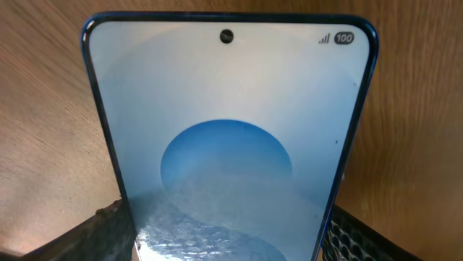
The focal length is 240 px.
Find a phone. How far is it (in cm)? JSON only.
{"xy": [230, 90], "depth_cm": 6.4}
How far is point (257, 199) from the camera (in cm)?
8.1
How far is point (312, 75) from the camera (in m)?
0.06
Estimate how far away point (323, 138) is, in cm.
7.0
